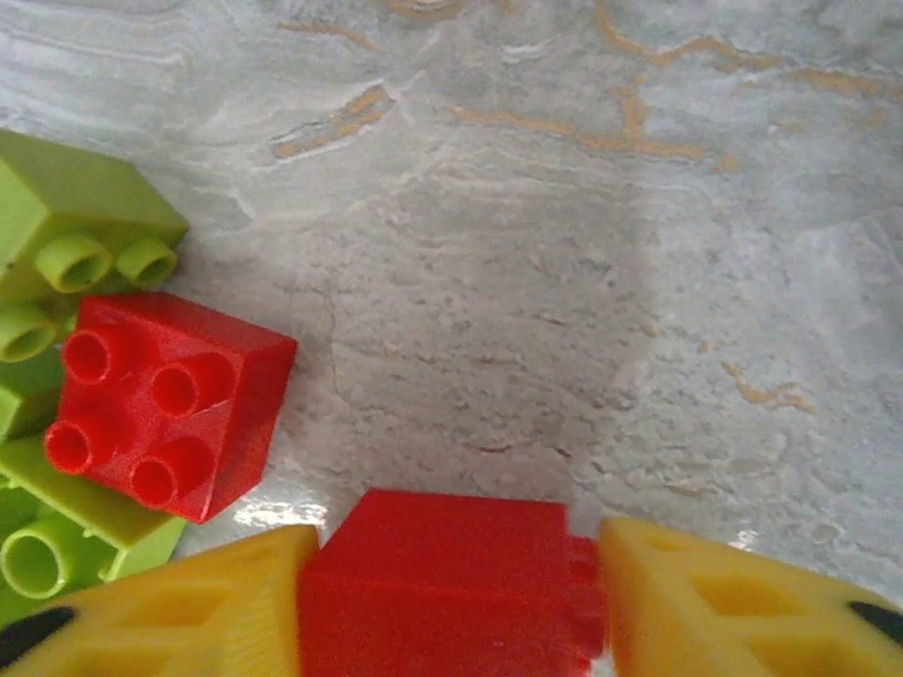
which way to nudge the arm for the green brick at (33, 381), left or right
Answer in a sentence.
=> Relative to my fingers, the green brick at (33, 381) is on my left.
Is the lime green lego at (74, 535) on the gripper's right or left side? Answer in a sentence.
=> Relative to my fingers, the lime green lego at (74, 535) is on my left.
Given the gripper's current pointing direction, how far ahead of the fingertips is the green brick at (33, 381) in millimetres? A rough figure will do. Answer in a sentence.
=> To be level with the green brick at (33, 381), the gripper must still advance 19 mm.
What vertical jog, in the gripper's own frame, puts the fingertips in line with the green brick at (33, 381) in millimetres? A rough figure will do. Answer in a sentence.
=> In the gripper's frame, the green brick at (33, 381) sits relative to its pointing line, up or down, at 22 mm up.
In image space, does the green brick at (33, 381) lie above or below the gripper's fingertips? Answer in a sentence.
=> The green brick at (33, 381) appears above the gripper's fingertips in the image.
